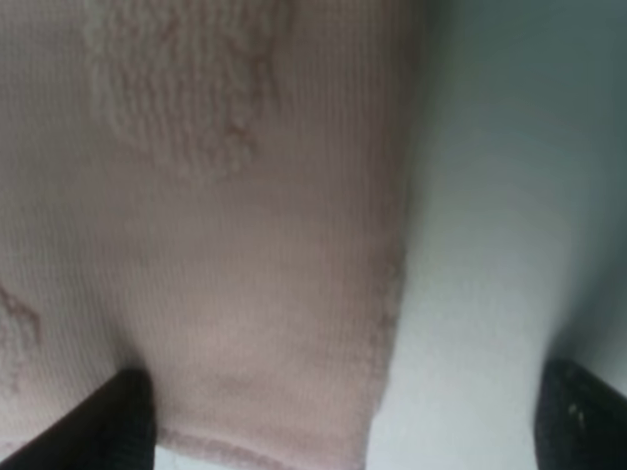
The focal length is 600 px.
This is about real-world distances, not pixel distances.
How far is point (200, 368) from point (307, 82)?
5.8 centimetres

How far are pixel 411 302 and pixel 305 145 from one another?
0.034 m

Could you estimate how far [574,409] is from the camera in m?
0.104

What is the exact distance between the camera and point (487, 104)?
0.095 meters

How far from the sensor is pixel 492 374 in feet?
0.372

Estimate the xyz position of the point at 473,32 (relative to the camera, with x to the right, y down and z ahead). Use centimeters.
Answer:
(2.4, -3.0, 9.2)

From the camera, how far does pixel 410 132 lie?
9.7 centimetres

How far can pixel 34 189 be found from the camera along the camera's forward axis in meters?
0.106

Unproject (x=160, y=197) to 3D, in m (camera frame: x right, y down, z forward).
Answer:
(-0.026, -0.006, 0.104)

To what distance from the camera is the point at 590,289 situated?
106 millimetres

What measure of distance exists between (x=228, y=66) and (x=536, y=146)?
0.165 feet

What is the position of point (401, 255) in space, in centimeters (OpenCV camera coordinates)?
(1.5, 0.4, 10.5)

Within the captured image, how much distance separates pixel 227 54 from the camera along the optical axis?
94 millimetres

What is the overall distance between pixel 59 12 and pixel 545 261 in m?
0.088

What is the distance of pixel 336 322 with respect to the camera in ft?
0.364

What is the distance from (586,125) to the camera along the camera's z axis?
0.314 ft

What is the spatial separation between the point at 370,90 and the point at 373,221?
0.022 m

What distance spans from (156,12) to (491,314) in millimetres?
75
